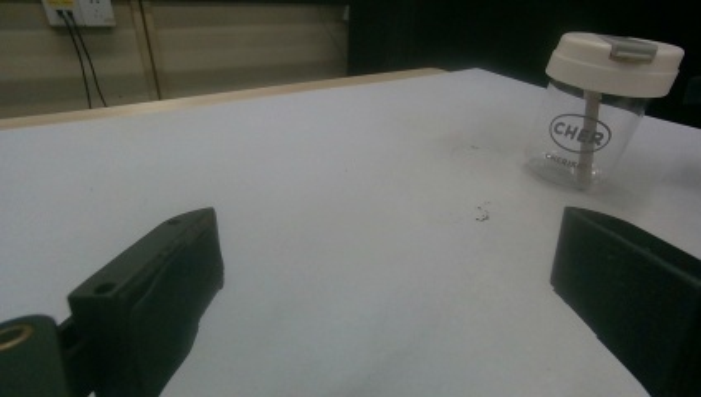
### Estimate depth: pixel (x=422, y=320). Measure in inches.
Around 6.9 in.

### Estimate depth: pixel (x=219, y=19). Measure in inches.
Around 54.0 in.

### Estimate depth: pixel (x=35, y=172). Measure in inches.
Around 10.1 in.

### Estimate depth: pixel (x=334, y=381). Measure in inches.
Around 5.7 in.

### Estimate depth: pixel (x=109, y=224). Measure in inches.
Around 8.5 in.

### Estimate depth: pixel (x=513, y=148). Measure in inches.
Around 14.6 in.

